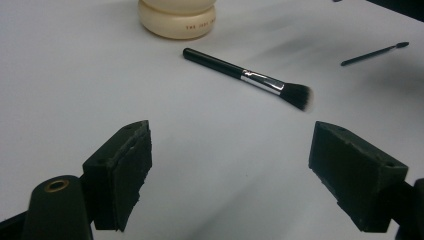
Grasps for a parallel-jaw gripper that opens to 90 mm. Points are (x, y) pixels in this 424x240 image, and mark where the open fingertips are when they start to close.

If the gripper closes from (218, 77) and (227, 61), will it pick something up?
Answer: Yes

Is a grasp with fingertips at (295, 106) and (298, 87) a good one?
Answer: No

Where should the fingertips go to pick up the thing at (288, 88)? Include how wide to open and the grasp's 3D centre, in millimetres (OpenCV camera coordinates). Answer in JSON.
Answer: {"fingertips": [[244, 89], [255, 70]], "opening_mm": 38, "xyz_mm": [43, -46, 244]}

